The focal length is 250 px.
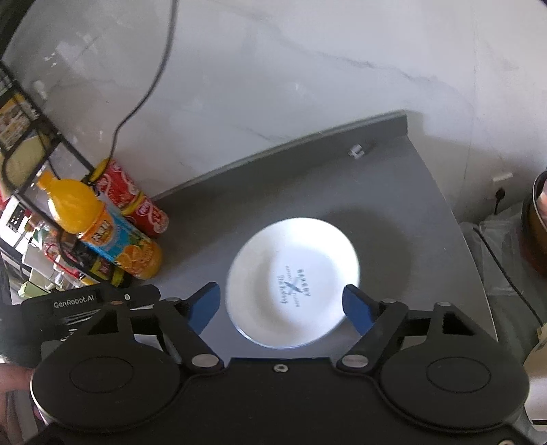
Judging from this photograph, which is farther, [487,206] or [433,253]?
[487,206]

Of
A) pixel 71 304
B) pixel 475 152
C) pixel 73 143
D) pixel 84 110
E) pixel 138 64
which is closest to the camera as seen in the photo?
pixel 71 304

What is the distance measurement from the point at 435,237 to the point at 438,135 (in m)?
0.26

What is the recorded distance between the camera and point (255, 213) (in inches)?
16.95

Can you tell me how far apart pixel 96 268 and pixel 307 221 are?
1.329 feet

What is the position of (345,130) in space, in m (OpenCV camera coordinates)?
(0.109, -0.157, 0.395)

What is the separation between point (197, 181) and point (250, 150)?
12.6cm

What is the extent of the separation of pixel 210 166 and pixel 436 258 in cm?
41.0

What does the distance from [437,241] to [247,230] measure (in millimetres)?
288

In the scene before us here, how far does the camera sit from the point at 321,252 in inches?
12.82

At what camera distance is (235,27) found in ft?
0.88

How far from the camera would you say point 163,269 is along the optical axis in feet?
1.47

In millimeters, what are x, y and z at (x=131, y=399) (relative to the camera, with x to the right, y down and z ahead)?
(-31, 36, 37)

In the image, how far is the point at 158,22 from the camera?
0.24 m

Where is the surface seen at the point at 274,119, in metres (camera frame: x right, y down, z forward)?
(-0.011, -0.173, 0.394)

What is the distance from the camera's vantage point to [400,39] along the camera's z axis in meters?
0.27

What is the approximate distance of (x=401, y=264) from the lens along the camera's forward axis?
0.28m

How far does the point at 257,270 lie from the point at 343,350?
16.0cm

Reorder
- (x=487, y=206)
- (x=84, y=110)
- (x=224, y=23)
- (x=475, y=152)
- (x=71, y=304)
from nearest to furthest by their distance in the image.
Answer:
1. (x=71, y=304)
2. (x=224, y=23)
3. (x=84, y=110)
4. (x=475, y=152)
5. (x=487, y=206)

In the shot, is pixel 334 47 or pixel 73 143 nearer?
pixel 334 47

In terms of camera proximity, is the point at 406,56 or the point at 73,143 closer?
the point at 406,56

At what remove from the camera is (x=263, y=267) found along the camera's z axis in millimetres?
350

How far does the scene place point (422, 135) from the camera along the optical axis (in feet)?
1.35
